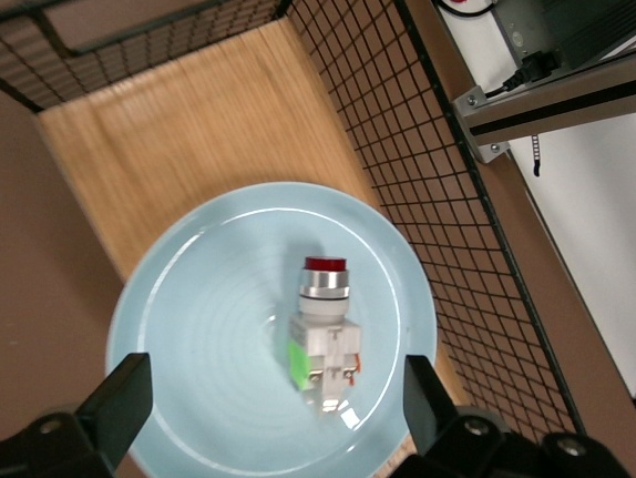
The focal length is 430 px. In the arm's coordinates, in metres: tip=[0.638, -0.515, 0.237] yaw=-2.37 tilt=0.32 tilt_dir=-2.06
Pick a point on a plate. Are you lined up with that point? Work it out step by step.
Plate: at (208, 301)
Where the gripper would land: (241, 327)
Gap right in the picture: about -0.018 m
Gap up in the picture: about 0.017 m
Picture right, in the arm's axes = (cos(yaw), sin(yaw)) = (cos(-2.37), sin(-2.37)) = (-0.717, -0.697)
Picture up, in the arm's axes = (-sin(yaw), cos(yaw)) = (0.697, -0.717)
Move = gap right * picture right + gap up * picture up = -0.018 * (-0.717, -0.697) + 0.017 * (0.697, -0.717) = (0.025, 0.000) m
Target = tip + move = (0.638, -0.515) + (0.025, 0.000) = (0.663, -0.515) m
Distance to move = sqrt(0.025^2 + 0.000^2) = 0.025 m
Lined up (within 0.02 m)? 0.025 >= 0.02, so no
